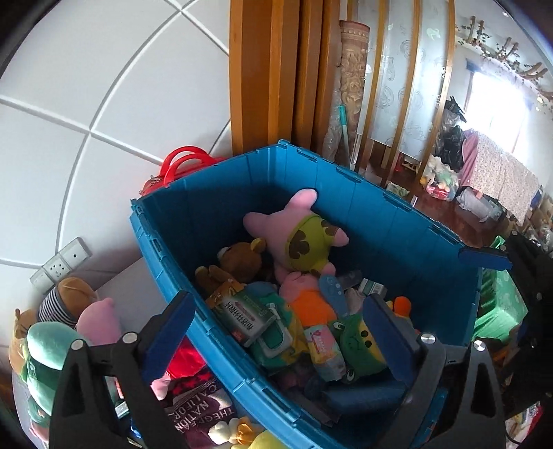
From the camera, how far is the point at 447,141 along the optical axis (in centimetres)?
226.0

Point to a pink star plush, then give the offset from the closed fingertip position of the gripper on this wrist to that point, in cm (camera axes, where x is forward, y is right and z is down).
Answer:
[293,235], offset (32.4, 3.8, -3.1)

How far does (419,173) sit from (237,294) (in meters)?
1.237

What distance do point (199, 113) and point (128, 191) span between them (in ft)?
1.053

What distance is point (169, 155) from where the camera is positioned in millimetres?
491

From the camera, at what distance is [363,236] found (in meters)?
0.441

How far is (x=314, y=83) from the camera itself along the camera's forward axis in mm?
647

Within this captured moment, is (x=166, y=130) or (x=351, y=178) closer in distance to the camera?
(x=351, y=178)

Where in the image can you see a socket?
[62, 263]

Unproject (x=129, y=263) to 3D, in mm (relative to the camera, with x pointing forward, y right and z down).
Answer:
(605, -507, 103)

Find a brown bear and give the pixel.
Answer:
[241,256]

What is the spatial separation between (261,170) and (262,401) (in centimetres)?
49.7

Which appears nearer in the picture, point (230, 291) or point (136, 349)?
point (136, 349)

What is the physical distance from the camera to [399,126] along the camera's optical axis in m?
0.995

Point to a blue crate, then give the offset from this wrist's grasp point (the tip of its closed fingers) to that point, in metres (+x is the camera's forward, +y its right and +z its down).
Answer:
(311, 180), offset (0.359, 0.083, -0.162)

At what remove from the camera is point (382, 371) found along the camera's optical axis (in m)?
0.281

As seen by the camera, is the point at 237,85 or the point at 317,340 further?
the point at 237,85

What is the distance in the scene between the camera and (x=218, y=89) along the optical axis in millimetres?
553

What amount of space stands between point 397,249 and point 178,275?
1.305ft

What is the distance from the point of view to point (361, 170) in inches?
53.57

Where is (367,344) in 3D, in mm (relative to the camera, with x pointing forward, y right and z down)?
(293, 151, 182)
